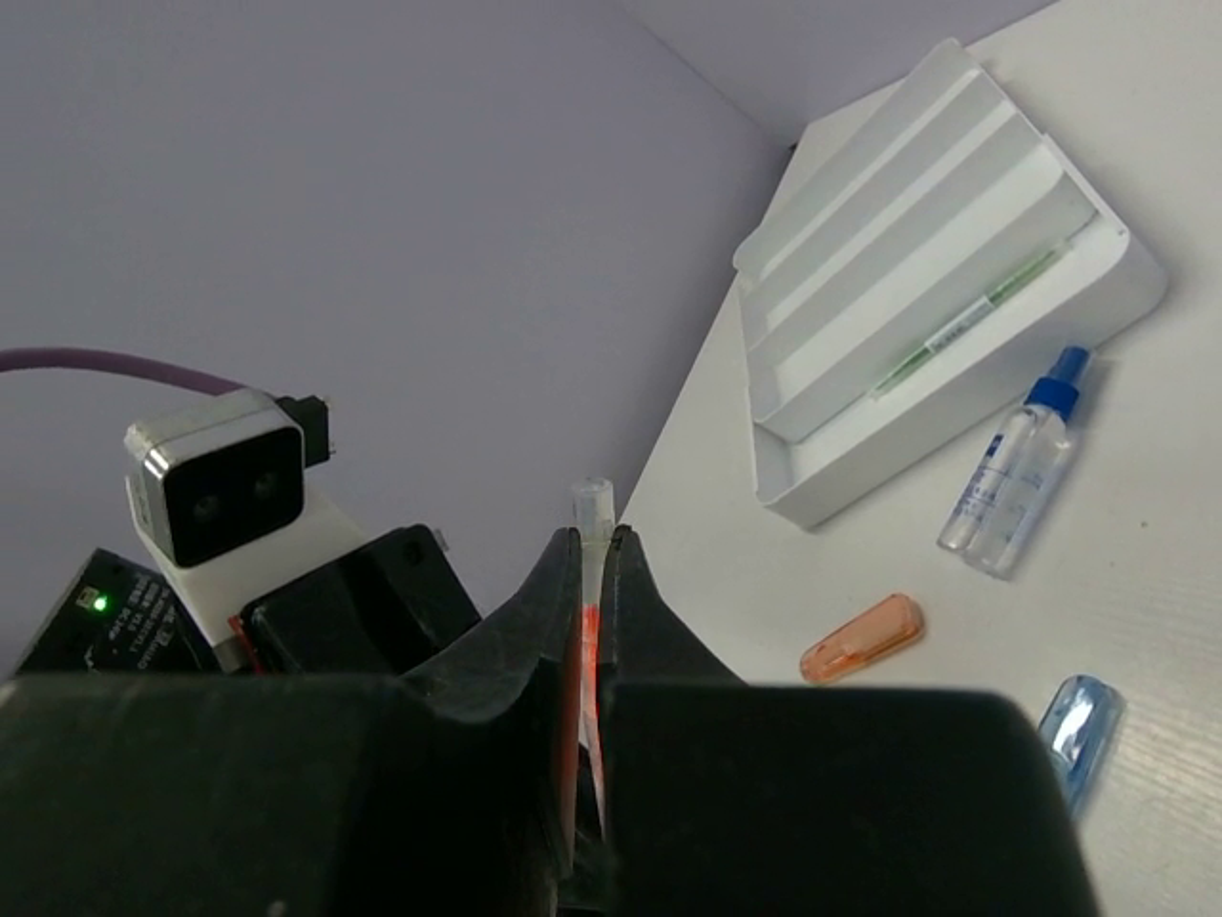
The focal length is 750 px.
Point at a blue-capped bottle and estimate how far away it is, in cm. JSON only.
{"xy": [1009, 474], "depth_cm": 38.5}
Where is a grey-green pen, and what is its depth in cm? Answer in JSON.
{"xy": [967, 321], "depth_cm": 48.6}
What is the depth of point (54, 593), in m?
0.601
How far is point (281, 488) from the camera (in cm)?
22.8
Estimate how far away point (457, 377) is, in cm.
74.1
